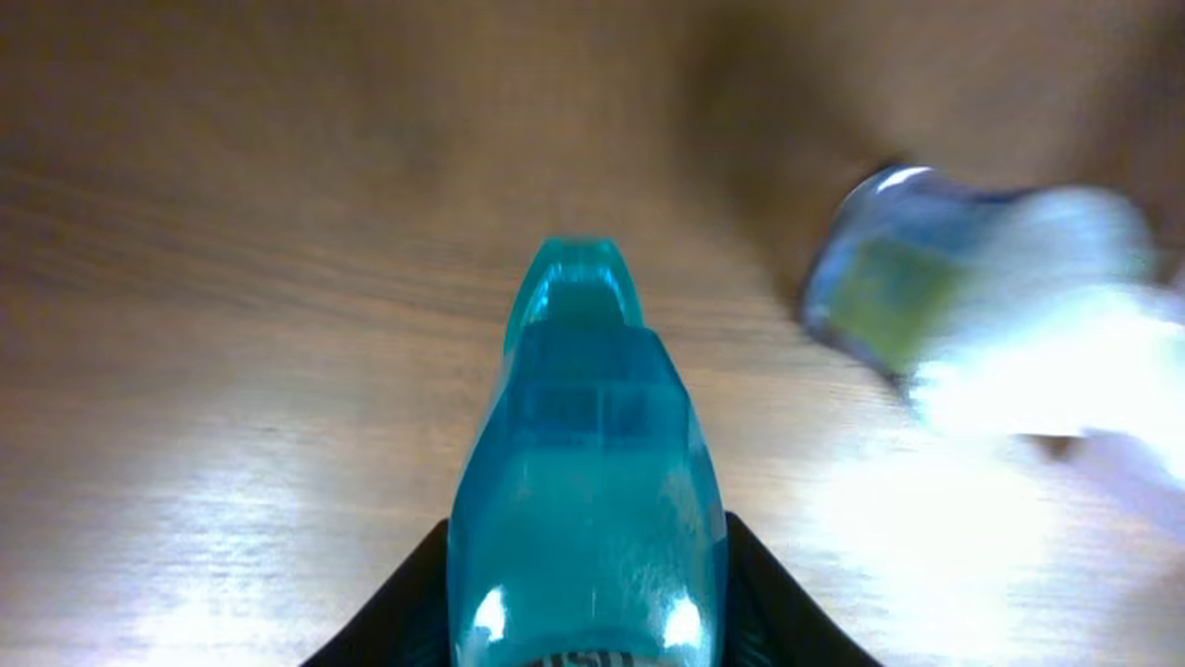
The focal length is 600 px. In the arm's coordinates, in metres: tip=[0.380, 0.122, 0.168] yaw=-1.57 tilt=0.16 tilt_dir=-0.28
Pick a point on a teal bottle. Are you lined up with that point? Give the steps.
Teal bottle: at (586, 525)
Spot straight below the gripper: (577, 287)
Gap right in the image ≈ -0.002 m
Gap up in the image ≈ 0.021 m (measured in the arm's xy plane; from this camera angle, the point appears below the landing spot)
Image right, in the arm's axes = (cos(yaw), sin(yaw)) = (cos(-1.57), sin(-1.57)) = (0.001, -1.000)
Image up, in the arm's axes = (-sin(yaw), cos(yaw)) = (1.000, 0.001)
Move = gap right × image right + gap up × image up = -0.002 × (0.001, -1.000) + 0.021 × (1.000, 0.001) = (0.021, 0.002) m
New position = tip + move = (0.380, 0.122) + (0.021, 0.002) = (0.401, 0.124) m
Distance to move = √(0.021² + 0.002²) = 0.021 m
Lined up (within 0.02 m)? 0.021 ≥ 0.02, so no
